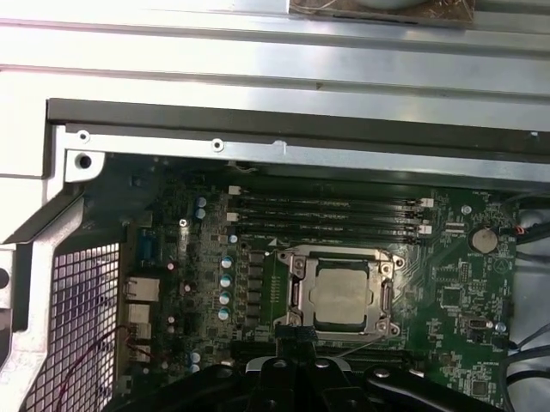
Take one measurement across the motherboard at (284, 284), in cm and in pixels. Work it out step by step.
True span ~ 30.7 cm
Opposite edges: (126, 281), (510, 290)
Span in the image = sqrt((510 - 126)**2 + (290 - 281)**2) = 384 px
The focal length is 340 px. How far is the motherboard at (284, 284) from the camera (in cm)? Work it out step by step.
Depth = focal length * true span / span in the image = 340 * 30.7 / 384 = 27.2 cm
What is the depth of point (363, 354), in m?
0.28
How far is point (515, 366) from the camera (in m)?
0.29
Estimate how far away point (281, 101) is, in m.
0.30
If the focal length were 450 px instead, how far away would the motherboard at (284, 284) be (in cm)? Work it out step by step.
Depth = focal length * true span / span in the image = 450 * 30.7 / 384 = 36.0 cm
